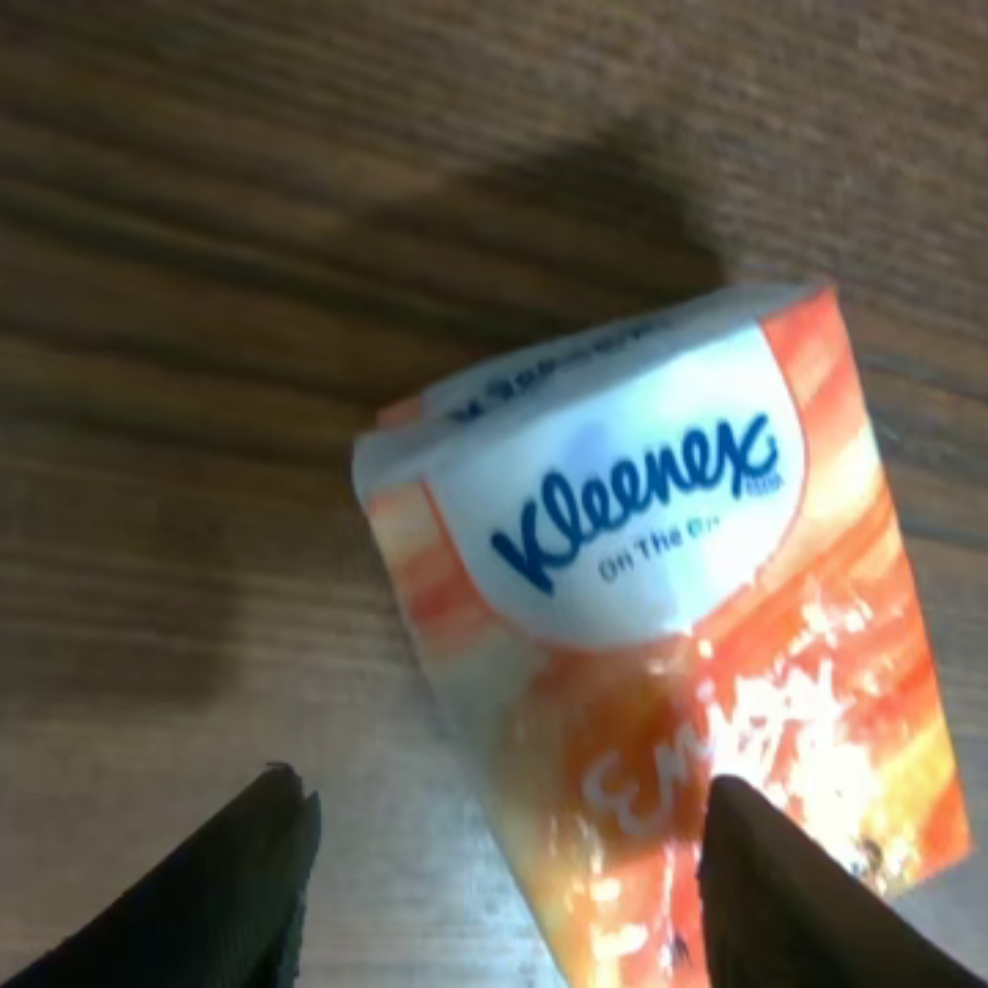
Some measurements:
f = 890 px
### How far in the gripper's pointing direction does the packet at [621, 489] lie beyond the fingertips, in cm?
0.5

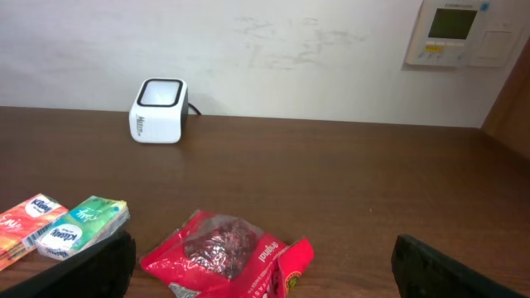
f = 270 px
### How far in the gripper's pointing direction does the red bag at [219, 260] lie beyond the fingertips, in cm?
11.0

